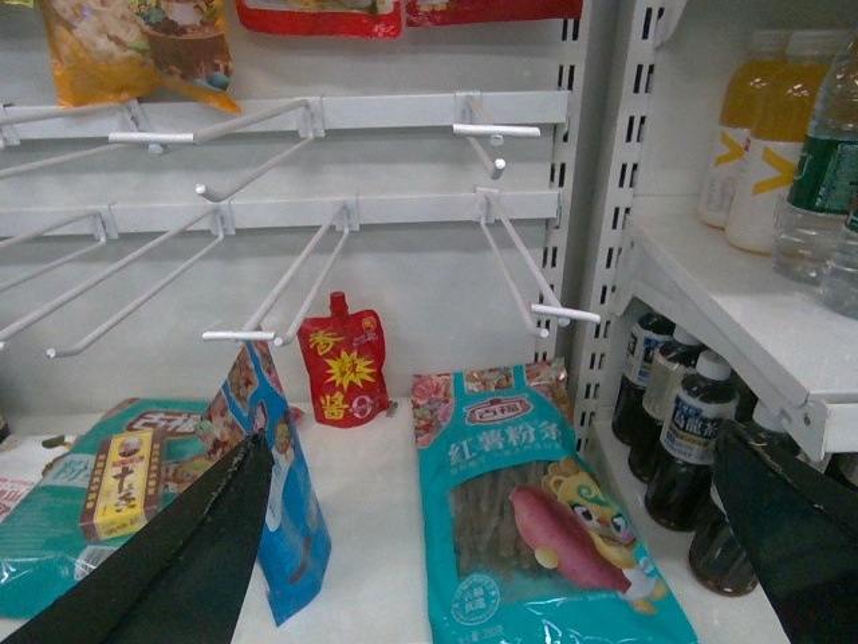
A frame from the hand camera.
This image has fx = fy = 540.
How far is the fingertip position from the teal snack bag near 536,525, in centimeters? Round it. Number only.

41

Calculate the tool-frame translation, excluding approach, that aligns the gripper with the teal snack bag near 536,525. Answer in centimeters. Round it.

8 right, then 31 down

